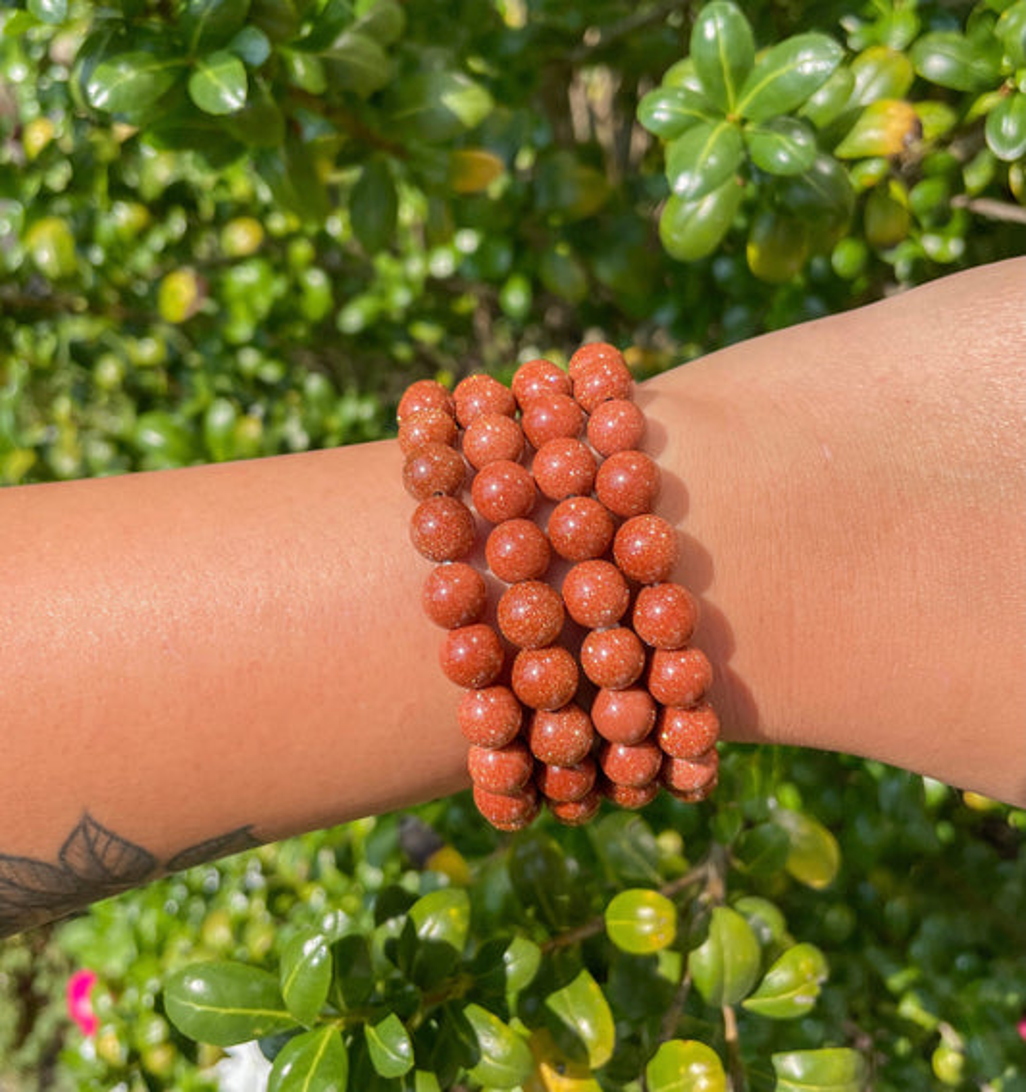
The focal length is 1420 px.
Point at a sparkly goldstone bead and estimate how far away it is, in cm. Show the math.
Pixel: (595, 594)
Edges: (580, 563), (611, 624)
Size in pixels = sqrt((611 - 580)^2 + (624 - 563)^2) = 68 px
Physical size: about 1.1 cm
Depth = focal length * physical size / size in pixels = 1420 * 1.1 / 68 = 23.0 cm
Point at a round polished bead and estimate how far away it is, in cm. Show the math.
Pixel: (455, 596)
Edges: (445, 628), (462, 563)
Size in pixels = sqrt((462 - 445)^2 + (628 - 563)^2) = 67 px
Physical size: about 1.0 cm
Depth = focal length * physical size / size in pixels = 1420 * 1.0 / 67 = 21.2 cm
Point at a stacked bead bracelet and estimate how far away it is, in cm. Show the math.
Pixel: (530, 613)
Edges: (518, 370), (615, 802)
Size in pixels = sqrt((615 - 518)^2 + (802 - 370)^2) = 443 px
Physical size: about 7.0 cm
Depth = focal length * physical size / size in pixels = 1420 * 7.0 / 443 = 22.4 cm
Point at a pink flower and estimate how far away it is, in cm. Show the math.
Pixel: (81, 1000)
Edges: (79, 971), (87, 1035)
Size in pixels = sqrt((87 - 79)^2 + (1035 - 971)^2) = 64 px
Physical size: about 1.8 cm
Depth = focal length * physical size / size in pixels = 1420 * 1.8 / 64 = 39.9 cm
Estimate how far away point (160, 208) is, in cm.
37.3
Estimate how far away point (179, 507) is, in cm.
23.1
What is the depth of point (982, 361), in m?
0.242
